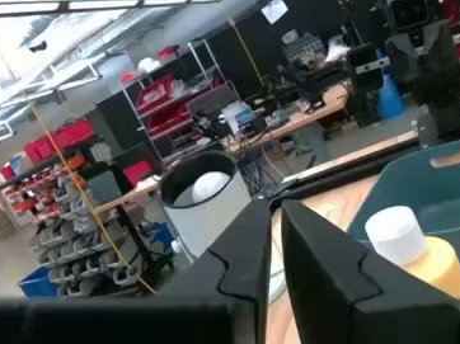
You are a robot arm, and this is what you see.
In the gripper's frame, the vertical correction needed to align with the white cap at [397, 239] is 6 cm down.
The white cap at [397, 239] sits 13 cm from the gripper's fingertips.
